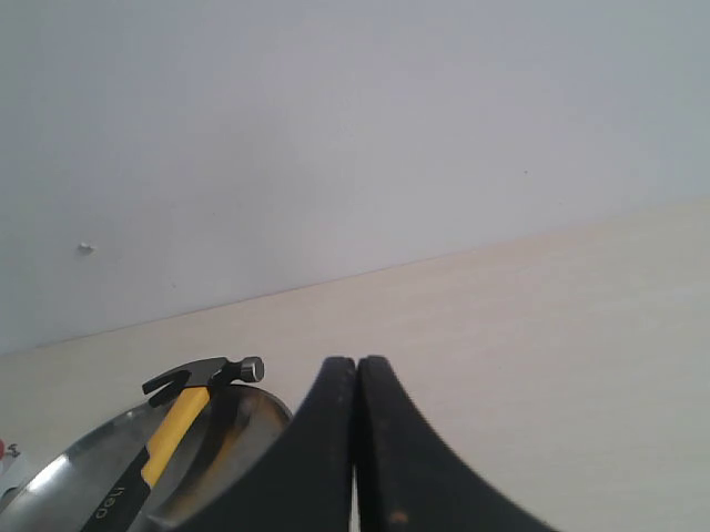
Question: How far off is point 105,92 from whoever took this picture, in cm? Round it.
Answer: About 57 centimetres

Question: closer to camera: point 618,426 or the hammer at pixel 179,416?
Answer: Point 618,426

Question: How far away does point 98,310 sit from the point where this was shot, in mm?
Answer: About 717 millimetres

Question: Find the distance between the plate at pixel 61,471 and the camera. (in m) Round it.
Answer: About 0.46 metres

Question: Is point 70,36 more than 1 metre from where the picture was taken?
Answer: No

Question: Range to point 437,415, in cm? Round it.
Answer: About 42 centimetres

